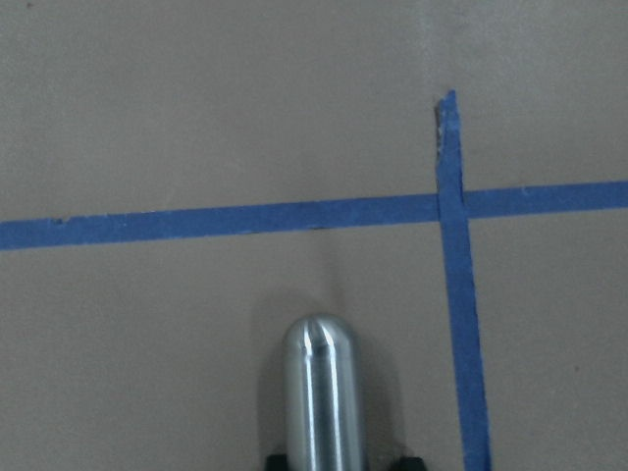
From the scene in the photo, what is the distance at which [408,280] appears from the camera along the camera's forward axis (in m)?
0.157

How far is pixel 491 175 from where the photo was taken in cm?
16.2

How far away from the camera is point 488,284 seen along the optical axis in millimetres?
158

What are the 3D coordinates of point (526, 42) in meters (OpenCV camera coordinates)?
(0.077, -0.071, 0.166)

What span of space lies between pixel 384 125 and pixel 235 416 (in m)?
0.112

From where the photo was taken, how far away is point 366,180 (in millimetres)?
160

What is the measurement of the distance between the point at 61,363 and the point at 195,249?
0.058 m

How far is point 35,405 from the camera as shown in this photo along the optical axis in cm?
15.0

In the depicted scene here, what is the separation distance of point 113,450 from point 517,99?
0.604ft

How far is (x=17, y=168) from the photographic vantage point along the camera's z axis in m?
0.155

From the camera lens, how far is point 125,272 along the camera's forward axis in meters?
0.154

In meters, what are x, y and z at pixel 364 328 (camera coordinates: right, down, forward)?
(0.017, 0.031, 0.156)

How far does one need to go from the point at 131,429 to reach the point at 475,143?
15.2cm

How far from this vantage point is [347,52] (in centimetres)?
16.3

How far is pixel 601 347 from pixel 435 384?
0.060 meters

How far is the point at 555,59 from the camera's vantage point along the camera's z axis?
16.6 centimetres

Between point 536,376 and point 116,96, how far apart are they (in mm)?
174

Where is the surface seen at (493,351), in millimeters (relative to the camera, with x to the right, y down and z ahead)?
(61, 39, 157)
